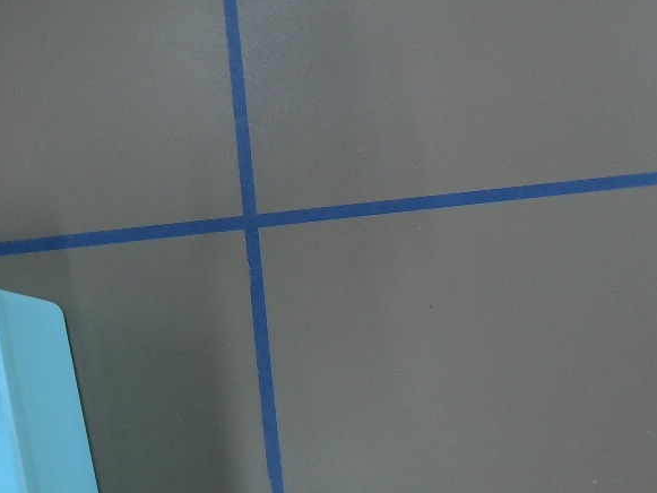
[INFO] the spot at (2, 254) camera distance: 0.38 m
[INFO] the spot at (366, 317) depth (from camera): 0.39 m
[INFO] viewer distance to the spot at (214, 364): 0.38 m
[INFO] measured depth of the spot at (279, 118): 0.40 m
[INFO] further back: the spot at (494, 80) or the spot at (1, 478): The spot at (494, 80)
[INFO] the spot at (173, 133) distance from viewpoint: 0.40 m
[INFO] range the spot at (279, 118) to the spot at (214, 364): 0.19 m
